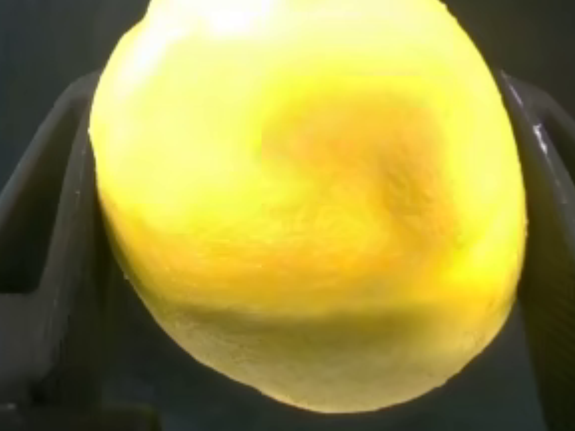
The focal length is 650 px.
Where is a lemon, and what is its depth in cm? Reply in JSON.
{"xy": [312, 178], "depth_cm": 8.4}
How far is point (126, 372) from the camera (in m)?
0.208
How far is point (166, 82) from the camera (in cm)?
9.1
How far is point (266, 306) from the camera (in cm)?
9.0
